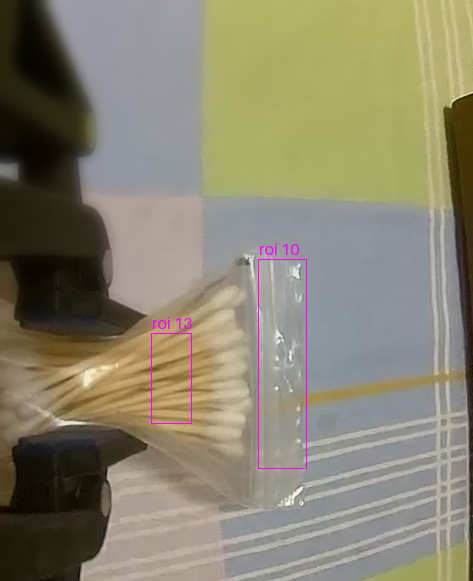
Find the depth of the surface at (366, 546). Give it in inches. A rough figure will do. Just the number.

9

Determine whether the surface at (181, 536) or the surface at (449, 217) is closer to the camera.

surface at (181, 536)

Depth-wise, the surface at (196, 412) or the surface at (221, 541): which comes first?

surface at (196, 412)

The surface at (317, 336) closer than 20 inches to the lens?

Yes.

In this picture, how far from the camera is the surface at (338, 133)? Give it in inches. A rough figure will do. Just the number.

9

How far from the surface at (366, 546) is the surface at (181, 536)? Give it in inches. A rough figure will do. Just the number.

3

